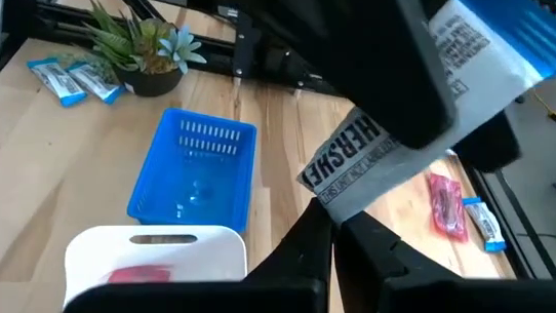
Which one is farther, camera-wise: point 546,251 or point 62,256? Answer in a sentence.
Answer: It's point 546,251.
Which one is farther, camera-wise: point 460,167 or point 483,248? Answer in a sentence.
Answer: It's point 460,167.
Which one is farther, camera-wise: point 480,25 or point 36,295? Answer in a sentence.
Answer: It's point 36,295.
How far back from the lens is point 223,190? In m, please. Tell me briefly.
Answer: Roughly 0.426 m.
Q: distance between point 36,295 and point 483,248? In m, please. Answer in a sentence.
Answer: It comes to 0.547 m.
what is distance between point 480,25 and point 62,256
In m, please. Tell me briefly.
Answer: Estimated: 0.390 m.
